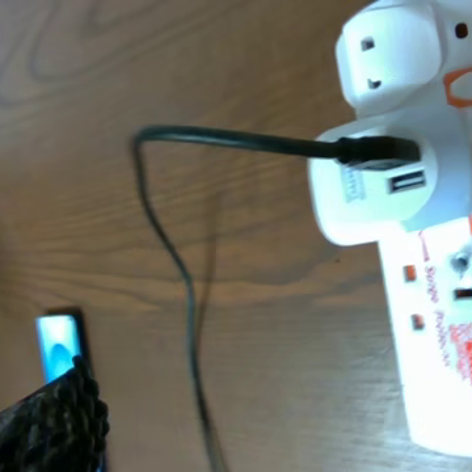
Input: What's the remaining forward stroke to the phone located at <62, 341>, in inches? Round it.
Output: About 10 in.
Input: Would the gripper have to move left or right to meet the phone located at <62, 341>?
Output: Left, that's it.
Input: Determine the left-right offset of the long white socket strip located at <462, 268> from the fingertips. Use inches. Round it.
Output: Just about 3 in to the right.
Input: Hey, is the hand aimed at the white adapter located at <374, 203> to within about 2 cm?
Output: nope
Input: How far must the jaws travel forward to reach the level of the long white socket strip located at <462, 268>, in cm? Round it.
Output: 9 cm ahead.
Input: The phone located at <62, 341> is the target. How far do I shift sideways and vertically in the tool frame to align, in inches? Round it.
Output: It's 9 in to the left and 7 in down in the gripper's frame.
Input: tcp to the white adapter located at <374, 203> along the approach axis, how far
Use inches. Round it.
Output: About 3 in, forward only.
